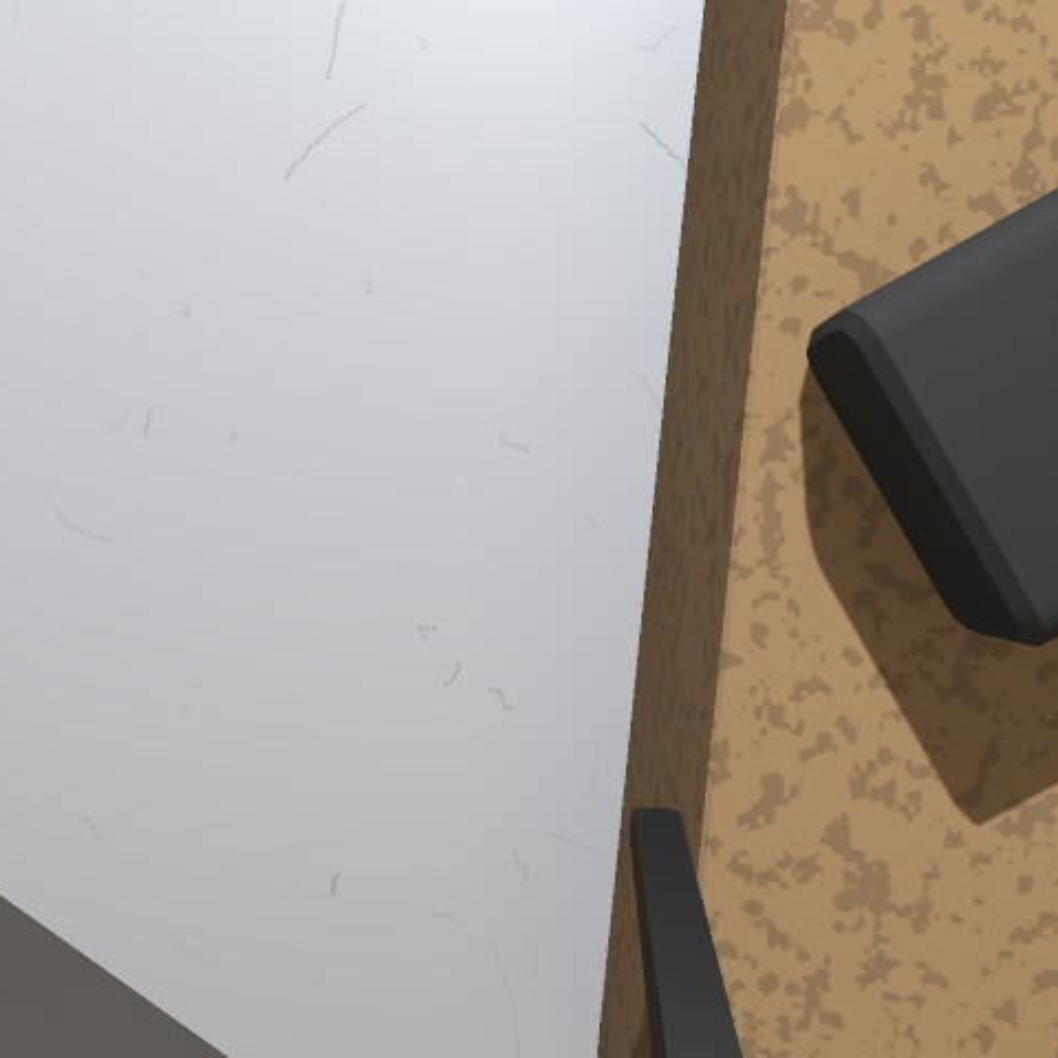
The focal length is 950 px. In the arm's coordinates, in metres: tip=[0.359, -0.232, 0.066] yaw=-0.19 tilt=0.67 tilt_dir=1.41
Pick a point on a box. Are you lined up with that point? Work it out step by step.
Box: pixel (805, 618)
Where the gripper would land if it went straight down: (393, 697)
Error right in the image ~ 0.067 m
Error up in the image ~ 0.027 m
Image right, in the arm's axes = (cos(yaw), sin(yaw)) = (cos(-0.19), sin(-0.19)) = (0.982, -0.189)
Image up, in the arm's axes = (-sin(yaw), cos(yaw)) = (0.189, 0.982)
Move = error right * image right + error up * image up = 0.067 * (0.982, -0.189) + 0.027 * (0.189, 0.982) = (0.071, 0.014) m
New position = tip + move = (0.359, -0.232) + (0.071, 0.014) = (0.430, -0.218) m
Distance to move = sqrt(0.071**2 + 0.014**2) = 0.072 m
Lined up (within 0.02 m)? 0.072 >= 0.02, so no
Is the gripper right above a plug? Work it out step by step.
Plug: pixel (1034, 397)
Where the gripper would land if it went straight down: (393, 697)
Error right in the image ~ 0.086 m
Error up in the image ~ 0.053 m
Image right, in the arm's axes = (cos(yaw), sin(yaw)) = (cos(-0.19), sin(-0.19)) = (0.982, -0.189)
Image up, in the arm's axes = (-sin(yaw), cos(yaw)) = (0.189, 0.982)
Move = error right * image right + error up * image up = 0.086 * (0.982, -0.189) + 0.053 * (0.189, 0.982) = (0.094, 0.036) m
New position = tip + move = (0.359, -0.232) + (0.094, 0.036) = (0.453, -0.196) m
Distance to move = sqrt(0.094**2 + 0.036**2) = 0.101 m
Lined up (within 0.02 m)? 0.101 >= 0.02, so no
